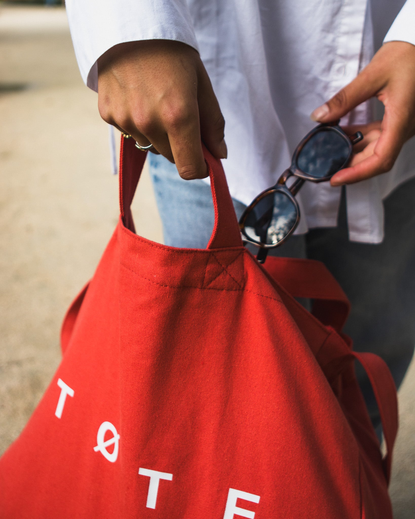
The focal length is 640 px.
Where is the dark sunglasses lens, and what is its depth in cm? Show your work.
Location: (323, 154)
Edges: (301, 170), (345, 138)
Size in pixels = √((345 − 301)² + (170 − 138)²) = 54 px
Real size ≈ 4.6 cm
Distance from the camera = focal length × real size ÷ size in pixels = 640 × 4.6 ÷ 54 = 54.5 cm
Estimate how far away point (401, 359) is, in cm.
72.2
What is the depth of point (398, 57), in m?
0.49
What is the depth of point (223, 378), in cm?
45.0
